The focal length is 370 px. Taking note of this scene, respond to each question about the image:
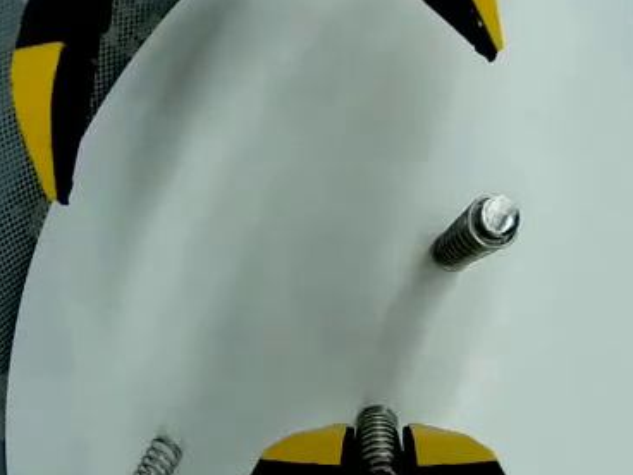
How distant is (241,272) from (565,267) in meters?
0.146

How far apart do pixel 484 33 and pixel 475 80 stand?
0.218ft

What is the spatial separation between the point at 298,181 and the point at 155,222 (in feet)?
0.242

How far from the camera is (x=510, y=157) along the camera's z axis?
0.150 meters

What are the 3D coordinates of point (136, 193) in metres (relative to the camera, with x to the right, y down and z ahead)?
(-0.094, -0.023, 0.172)

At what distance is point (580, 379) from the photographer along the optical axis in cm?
12.4

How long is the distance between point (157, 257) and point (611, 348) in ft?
0.732

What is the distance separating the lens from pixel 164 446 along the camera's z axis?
14.1 centimetres

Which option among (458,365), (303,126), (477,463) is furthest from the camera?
(303,126)

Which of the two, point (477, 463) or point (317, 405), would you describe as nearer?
point (477, 463)

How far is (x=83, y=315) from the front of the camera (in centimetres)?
16.4

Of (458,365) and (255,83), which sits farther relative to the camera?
(255,83)

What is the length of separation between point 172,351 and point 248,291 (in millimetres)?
48

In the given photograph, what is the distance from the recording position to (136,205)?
0.171m

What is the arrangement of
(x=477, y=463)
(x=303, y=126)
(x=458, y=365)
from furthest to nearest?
1. (x=303, y=126)
2. (x=458, y=365)
3. (x=477, y=463)

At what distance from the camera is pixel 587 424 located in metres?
0.119

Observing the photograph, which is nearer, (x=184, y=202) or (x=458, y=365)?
(x=458, y=365)

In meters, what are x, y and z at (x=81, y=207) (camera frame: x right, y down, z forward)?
(-0.136, -0.019, 0.177)

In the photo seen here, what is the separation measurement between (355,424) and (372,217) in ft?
0.288

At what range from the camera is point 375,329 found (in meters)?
0.143

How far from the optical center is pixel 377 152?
159mm

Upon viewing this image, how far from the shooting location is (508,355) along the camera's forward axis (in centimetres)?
13.3

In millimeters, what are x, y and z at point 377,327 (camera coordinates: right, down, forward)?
(24, 37, 143)
